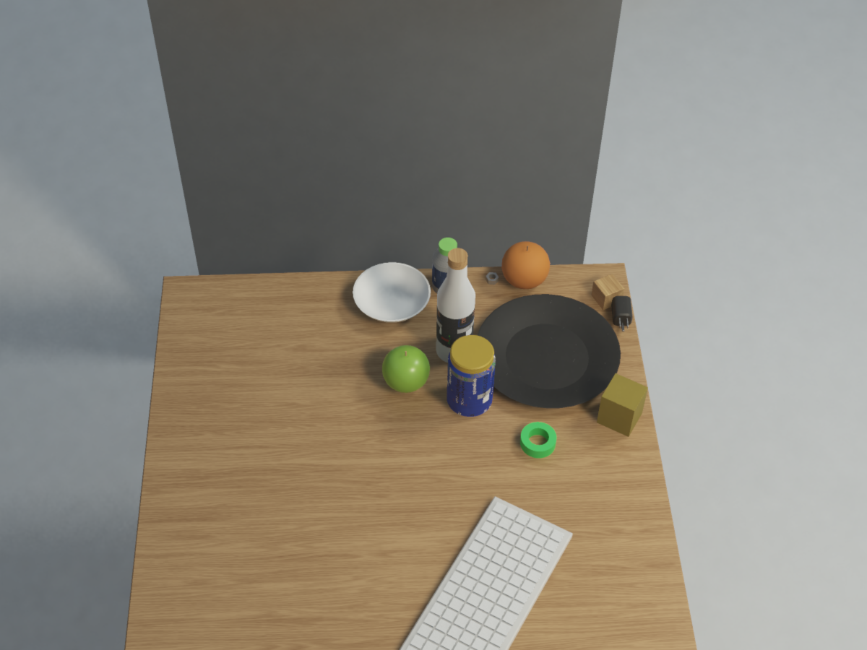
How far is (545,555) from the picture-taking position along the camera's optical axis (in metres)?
1.931

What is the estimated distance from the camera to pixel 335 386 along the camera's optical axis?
214.1 centimetres

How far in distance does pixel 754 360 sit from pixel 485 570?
54.60 inches

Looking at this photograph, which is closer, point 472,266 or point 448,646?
point 448,646

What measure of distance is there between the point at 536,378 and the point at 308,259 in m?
0.808

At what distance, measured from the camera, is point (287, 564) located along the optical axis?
6.352 feet

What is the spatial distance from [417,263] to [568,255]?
0.322 m

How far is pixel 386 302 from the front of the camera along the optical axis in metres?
2.248

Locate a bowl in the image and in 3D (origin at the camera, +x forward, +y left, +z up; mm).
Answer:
(391, 292), at (2262, 71, 56)

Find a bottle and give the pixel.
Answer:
[454,304]

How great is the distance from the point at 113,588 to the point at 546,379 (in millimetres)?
1100

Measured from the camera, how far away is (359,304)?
221.9cm

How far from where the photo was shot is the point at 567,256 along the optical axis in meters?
2.831

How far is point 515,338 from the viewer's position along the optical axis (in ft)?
7.224

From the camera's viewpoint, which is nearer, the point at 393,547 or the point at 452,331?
the point at 393,547

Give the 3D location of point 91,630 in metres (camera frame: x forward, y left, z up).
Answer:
(2.646, 0.682, -0.610)

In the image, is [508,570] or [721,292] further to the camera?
[721,292]

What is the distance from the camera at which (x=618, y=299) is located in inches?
87.42

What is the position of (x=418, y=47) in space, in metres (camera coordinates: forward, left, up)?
(2.374, 0.026, 0.497)
